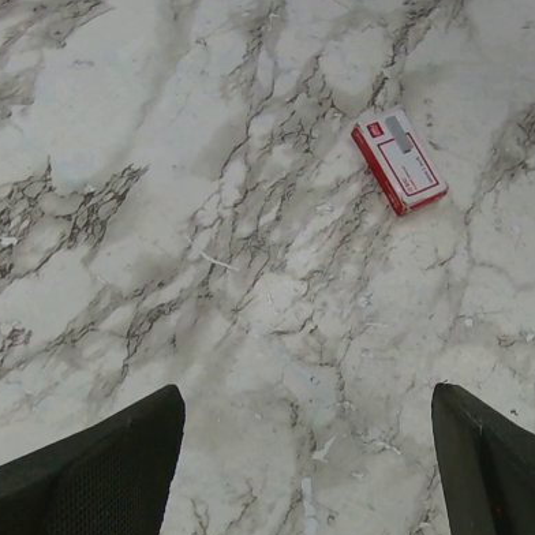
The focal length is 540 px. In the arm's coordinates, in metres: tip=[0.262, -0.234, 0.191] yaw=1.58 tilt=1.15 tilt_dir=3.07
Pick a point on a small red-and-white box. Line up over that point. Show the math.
Small red-and-white box: at (399, 161)
Where the gripper would land: (264, 440)
Offset right in the picture ≈ 0.084 m
Offset up in the picture ≈ 0.182 m
Picture right, in the arm's axes = (cos(yaw), sin(yaw)) = (cos(1.58), sin(1.58)) = (-0.009, 1.000)
Picture up, in the arm's axes = (-sin(yaw), cos(yaw)) = (-1.000, -0.009)
Move = offset right * picture right + offset up * picture up = 0.084 * (-0.009, 1.000) + 0.182 * (-1.000, -0.009) = (-0.183, 0.082) m
Target = tip + move = (0.262, -0.234) + (-0.183, 0.082) = (0.079, -0.152) m
Distance to move = sqrt((-0.183)^2 + 0.082^2) = 0.201 m
Lined up already (within 0.02 m)? 0.201 >= 0.02, so no
